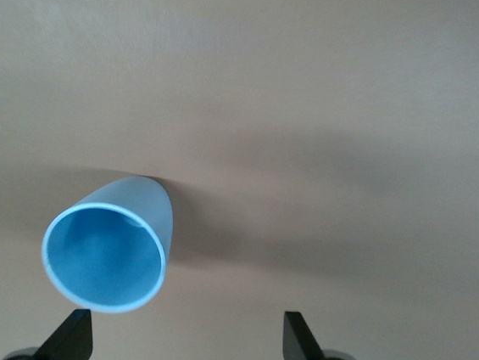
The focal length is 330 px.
Report the distance the cup lies ahead of the fingertips along the gripper's heading. It's 4.4 inches.
Would you say the cup is left or right of the gripper? Left, judging by the image.
Looking through the gripper camera, what's the vertical distance between the gripper's aim line and the cup? Should be 0.4 inches up.
